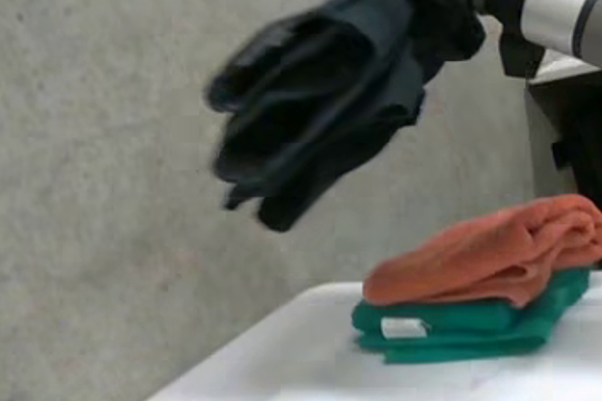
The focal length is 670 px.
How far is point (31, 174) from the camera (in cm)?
68.8
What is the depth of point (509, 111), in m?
1.69
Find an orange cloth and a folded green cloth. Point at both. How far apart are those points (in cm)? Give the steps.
Orange cloth: at (500, 243), depth ≈ 60.9 cm
Folded green cloth: at (466, 325), depth ≈ 63.3 cm
Offset across the image ≈ 8.7 cm
Depth offset = 63.3 - 60.9 = 2.4 cm
Distance = √(offset across the image² + depth offset²) = √(8.7² + 2.4²) = 9.0 cm
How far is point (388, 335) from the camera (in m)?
0.68
